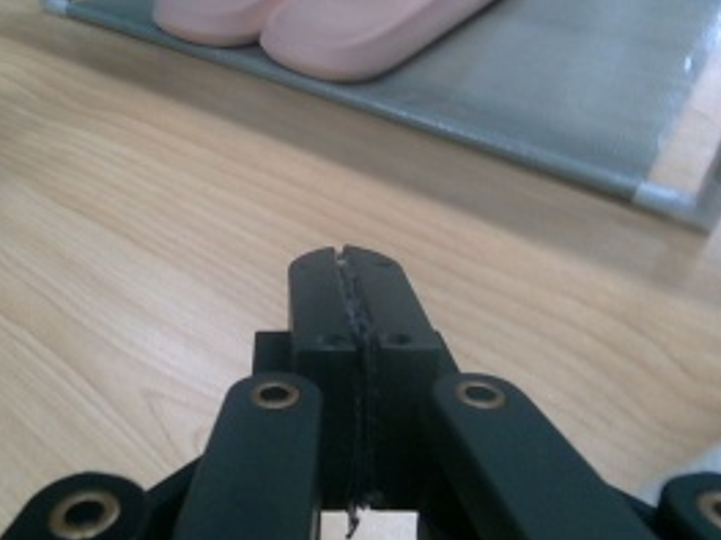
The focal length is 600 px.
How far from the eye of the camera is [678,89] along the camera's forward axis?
13.61 inches

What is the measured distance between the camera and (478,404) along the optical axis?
0.239 feet

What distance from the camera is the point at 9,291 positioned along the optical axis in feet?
0.901

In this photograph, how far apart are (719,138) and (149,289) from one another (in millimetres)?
294

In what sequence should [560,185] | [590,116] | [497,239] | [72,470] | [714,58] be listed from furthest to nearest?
[714,58], [590,116], [560,185], [497,239], [72,470]

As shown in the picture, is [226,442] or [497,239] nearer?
[226,442]

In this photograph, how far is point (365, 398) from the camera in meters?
0.080

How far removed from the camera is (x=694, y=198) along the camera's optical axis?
28.3cm

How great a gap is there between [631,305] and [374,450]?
0.213 m

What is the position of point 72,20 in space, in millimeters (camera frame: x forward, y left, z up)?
(440, 226, 196)

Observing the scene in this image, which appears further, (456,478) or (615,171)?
(615,171)

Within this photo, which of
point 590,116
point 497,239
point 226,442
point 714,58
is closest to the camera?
point 226,442

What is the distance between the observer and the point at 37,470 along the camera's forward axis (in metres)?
0.220

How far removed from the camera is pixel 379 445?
80 millimetres

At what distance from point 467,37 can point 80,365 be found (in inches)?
11.95

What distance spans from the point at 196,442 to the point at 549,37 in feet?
1.049

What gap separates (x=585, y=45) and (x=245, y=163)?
0.219m

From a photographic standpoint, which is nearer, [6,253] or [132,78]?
[6,253]

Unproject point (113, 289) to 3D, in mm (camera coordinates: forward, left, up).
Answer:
(275, 119, -9)

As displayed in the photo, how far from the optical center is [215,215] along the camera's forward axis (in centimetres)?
30.3

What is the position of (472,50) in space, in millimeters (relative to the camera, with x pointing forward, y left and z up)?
(378, -69, 136)

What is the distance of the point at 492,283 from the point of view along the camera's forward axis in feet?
0.889

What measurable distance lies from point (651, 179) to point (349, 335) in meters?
0.269
